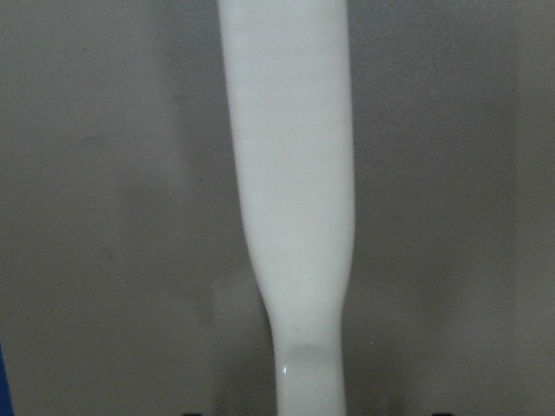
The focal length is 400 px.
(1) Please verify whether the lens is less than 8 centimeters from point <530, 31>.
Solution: no
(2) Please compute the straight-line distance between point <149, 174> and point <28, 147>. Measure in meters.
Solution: 0.062 meters
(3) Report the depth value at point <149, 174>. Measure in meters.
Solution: 0.194 meters
